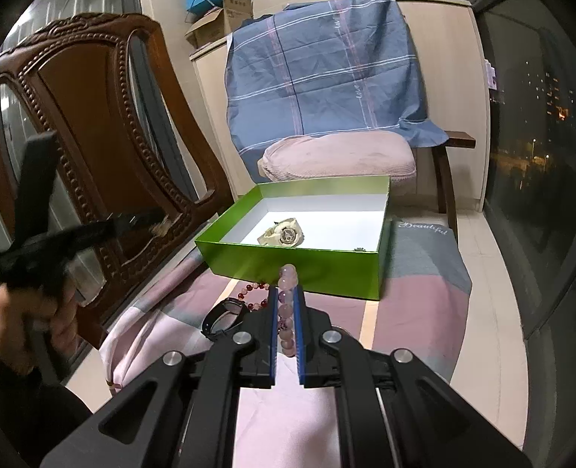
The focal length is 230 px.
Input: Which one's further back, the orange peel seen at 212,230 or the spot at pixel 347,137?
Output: The camera can't see the orange peel from here.
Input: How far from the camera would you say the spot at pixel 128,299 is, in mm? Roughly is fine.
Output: 288 mm
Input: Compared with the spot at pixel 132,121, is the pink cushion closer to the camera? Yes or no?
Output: no
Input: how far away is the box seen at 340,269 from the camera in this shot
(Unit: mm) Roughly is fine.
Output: 244 mm
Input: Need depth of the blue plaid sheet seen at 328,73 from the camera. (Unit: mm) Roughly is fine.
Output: 842 mm
